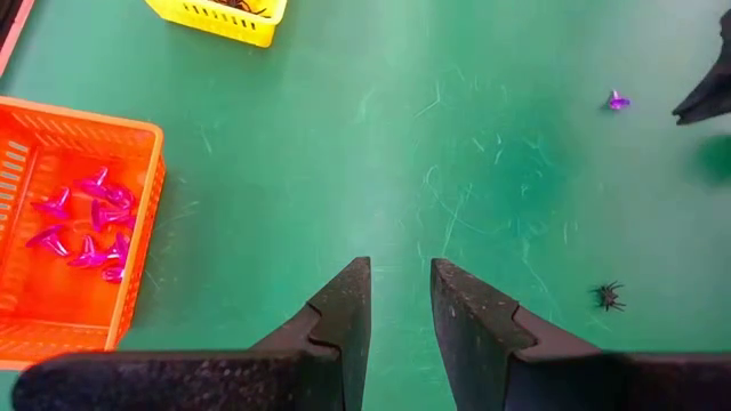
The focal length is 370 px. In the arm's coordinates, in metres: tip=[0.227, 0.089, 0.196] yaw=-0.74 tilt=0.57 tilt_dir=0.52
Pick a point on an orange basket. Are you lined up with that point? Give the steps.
Orange basket: at (66, 309)
Going straight down, the gripper lands at: (334, 279)
Offset right in the image: about -0.189 m
Offset up in the image: about -0.020 m
Image right, in the arm's axes = (cos(yaw), sin(yaw)) = (cos(-0.74), sin(-0.74)) = (0.738, -0.674)
Image up, in the arm's axes = (-sin(yaw), cos(yaw)) = (0.674, 0.738)
Move = offset right * image right + offset up * image up = -0.189 * (0.738, -0.674) + (-0.020) * (0.674, 0.738) = (-0.153, 0.113) m
New position = tip + move = (0.227, 0.089) + (-0.153, 0.113) = (0.074, 0.202) m
Distance to move = sqrt((-0.153)^2 + 0.113^2) = 0.190 m
Lined up (within 0.02 m)? 0.190 >= 0.02, so no
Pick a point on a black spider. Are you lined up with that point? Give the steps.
Black spider: at (608, 296)
Going straight down, the gripper lands at: (334, 279)
Offset right in the image: about 0.269 m
Offset up in the image: about -0.017 m
Image right, in the arm's axes = (cos(yaw), sin(yaw)) = (cos(-0.74), sin(-0.74)) = (0.738, -0.674)
Image up, in the arm's axes = (-sin(yaw), cos(yaw)) = (0.674, 0.738)
Move = offset right * image right + offset up * image up = 0.269 * (0.738, -0.674) + (-0.017) * (0.674, 0.738) = (0.187, -0.194) m
New position = tip + move = (0.227, 0.089) + (0.187, -0.194) = (0.414, -0.105) m
Distance to move = sqrt(0.187^2 + (-0.194)^2) = 0.269 m
Lined up (within 0.02 m)? 0.269 >= 0.02, so no
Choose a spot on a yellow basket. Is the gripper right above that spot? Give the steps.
Yellow basket: at (249, 27)
Going straight down, the gripper lands at: (334, 279)
Offset right in the image: about -0.075 m
Offset up in the image: about 0.196 m
Image right, in the arm's axes = (cos(yaw), sin(yaw)) = (cos(-0.74), sin(-0.74)) = (0.738, -0.674)
Image up, in the arm's axes = (-sin(yaw), cos(yaw)) = (0.674, 0.738)
Move = offset right * image right + offset up * image up = -0.075 * (0.738, -0.674) + 0.196 * (0.674, 0.738) = (0.077, 0.195) m
New position = tip + move = (0.227, 0.089) + (0.077, 0.195) = (0.304, 0.284) m
Distance to move = sqrt(0.077^2 + 0.195^2) = 0.210 m
Lined up (within 0.02 m)? 0.210 >= 0.02, so no
